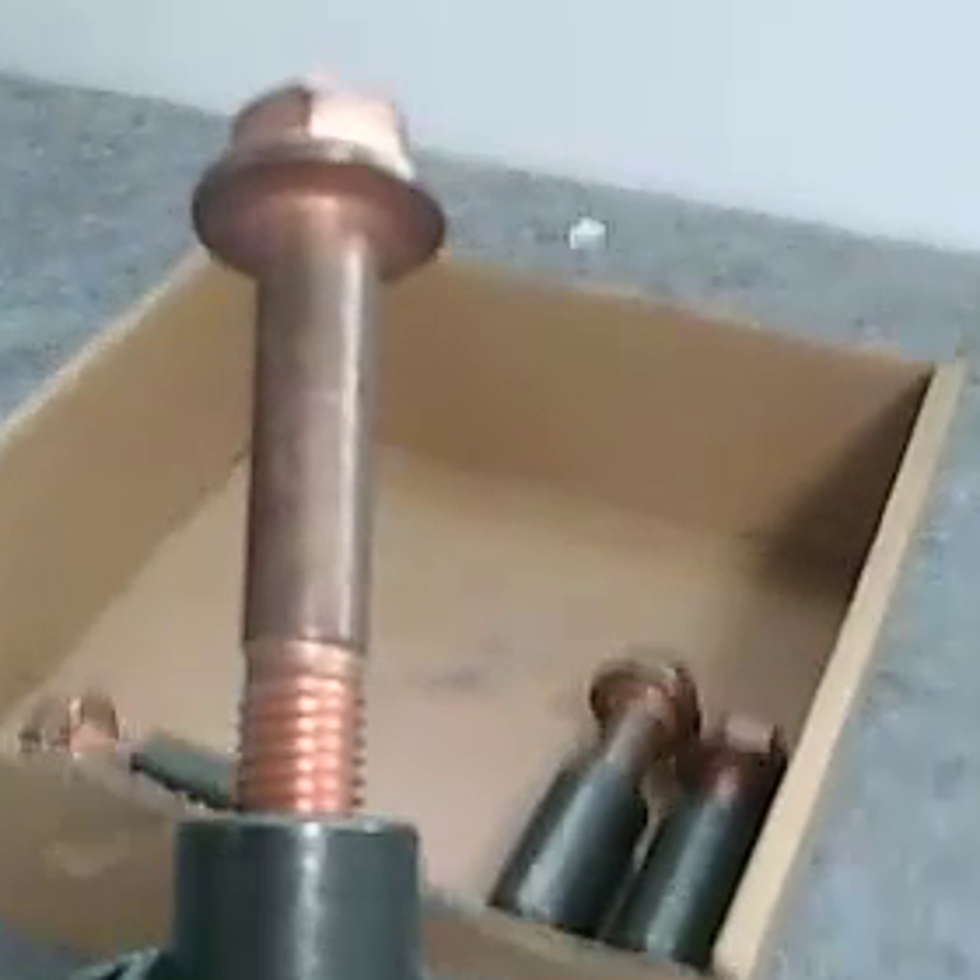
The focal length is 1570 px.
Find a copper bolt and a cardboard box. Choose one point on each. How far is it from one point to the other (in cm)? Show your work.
Copper bolt: pixel (313, 204), depth ≈ 12.3 cm
Cardboard box: pixel (614, 470), depth ≈ 34.0 cm
Offset in the image plane ≈ 5.7 cm
Depth offset = 34.0 - 12.3 = 21.7 cm
Distance = sqrt(offset in the image plane^2 + depth offset^2) = sqrt(5.7^2 + 21.7^2) = 22.4 cm
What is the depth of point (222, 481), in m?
0.354
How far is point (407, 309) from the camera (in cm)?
33.7
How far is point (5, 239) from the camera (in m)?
0.451
